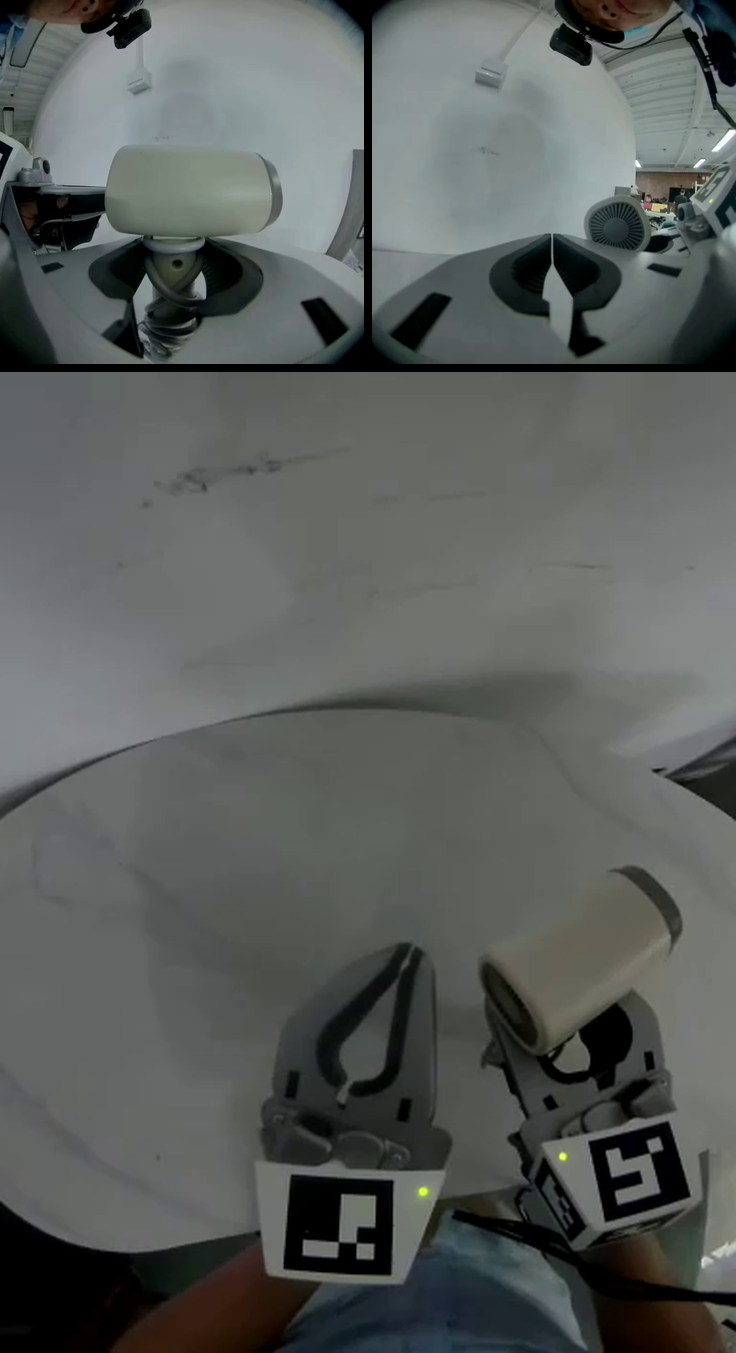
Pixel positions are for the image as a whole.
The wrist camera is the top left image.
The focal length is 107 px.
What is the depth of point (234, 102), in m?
0.265
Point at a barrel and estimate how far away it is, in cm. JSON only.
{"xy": [189, 189], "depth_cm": 6.0}
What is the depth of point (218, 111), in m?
0.286
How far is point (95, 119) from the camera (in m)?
0.428
